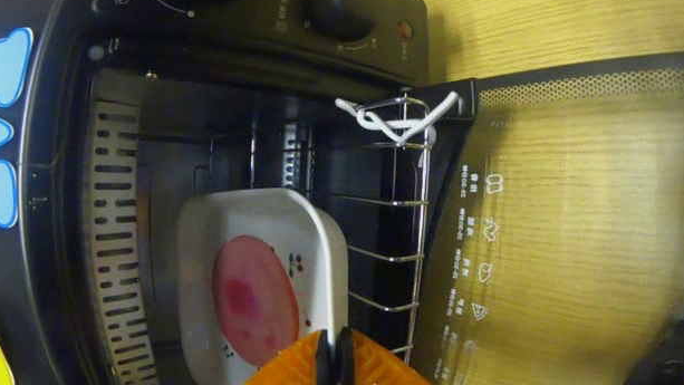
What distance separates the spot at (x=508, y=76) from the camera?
130 mm

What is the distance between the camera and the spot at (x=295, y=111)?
175 mm

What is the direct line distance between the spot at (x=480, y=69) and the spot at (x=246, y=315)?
201 mm

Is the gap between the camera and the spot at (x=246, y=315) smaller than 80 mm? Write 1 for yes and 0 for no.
0

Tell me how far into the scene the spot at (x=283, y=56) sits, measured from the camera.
128 mm

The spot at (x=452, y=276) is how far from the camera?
178 mm

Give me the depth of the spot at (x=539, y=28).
144 mm

